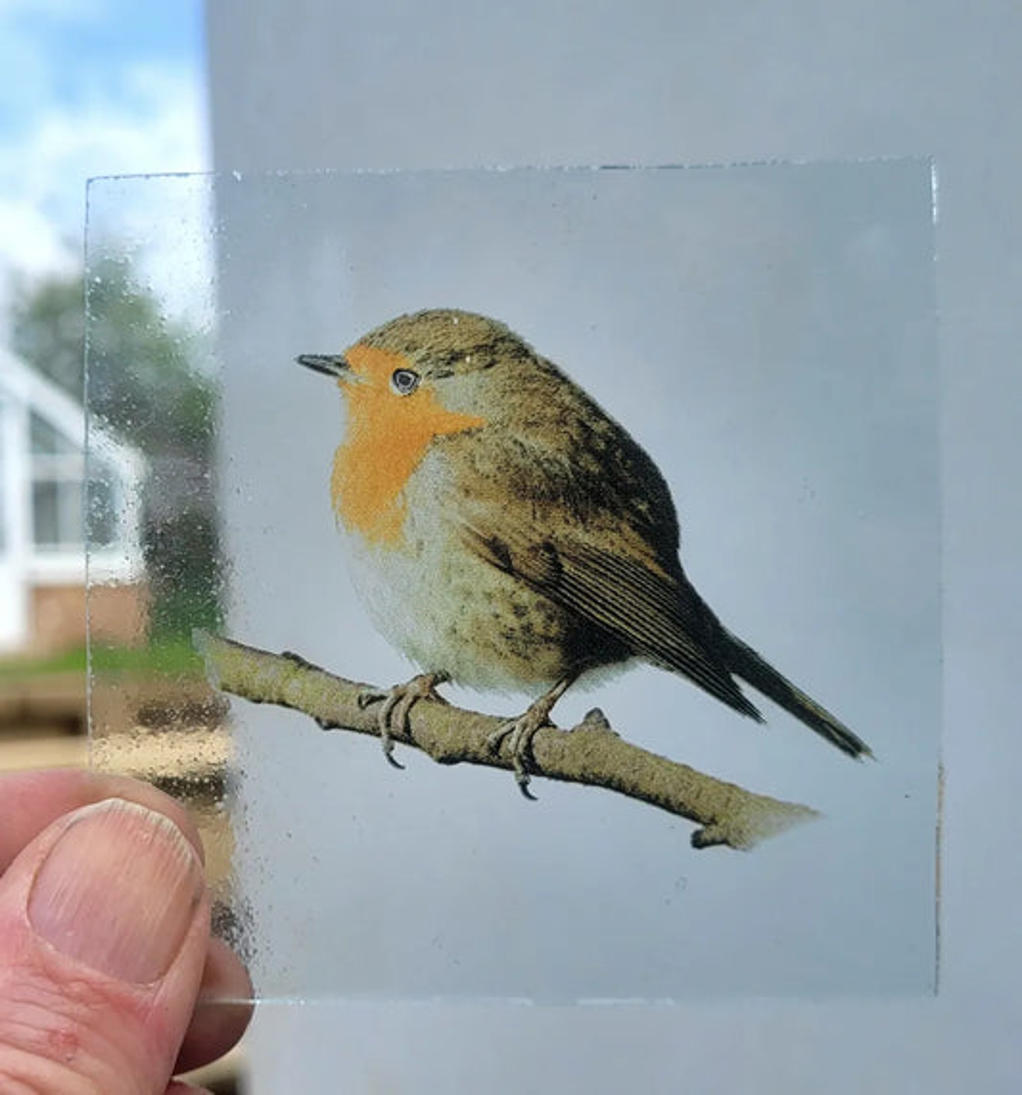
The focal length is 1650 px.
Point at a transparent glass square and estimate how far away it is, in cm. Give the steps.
Location: (744, 466)
Edge pixels: (94, 185), (934, 915)
Size in the image = √((934 − 94)² + (915 − 185)²) = 1113 px
True size ≈ 11.1 cm
Depth = focal length × true size ÷ size in the image = 1650 × 11.1 ÷ 1113 = 16.5 cm
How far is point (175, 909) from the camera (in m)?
0.155
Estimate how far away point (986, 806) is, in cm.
17.8
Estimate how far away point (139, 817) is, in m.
0.157
